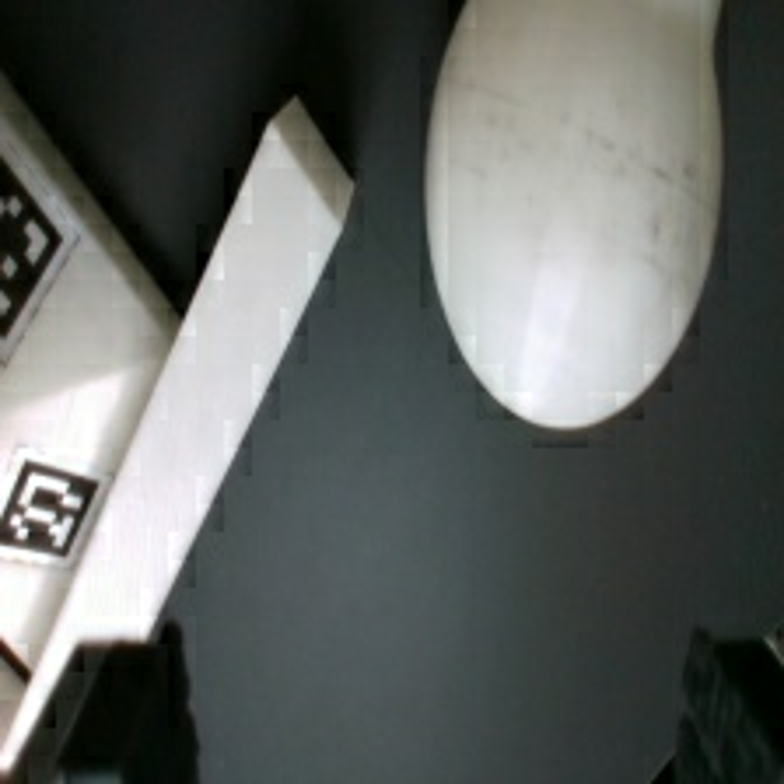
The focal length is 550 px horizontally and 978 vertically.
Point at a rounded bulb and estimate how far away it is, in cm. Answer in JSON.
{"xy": [561, 211], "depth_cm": 9.3}
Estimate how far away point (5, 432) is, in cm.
14.5
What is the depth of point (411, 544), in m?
0.178
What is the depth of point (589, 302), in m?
0.096
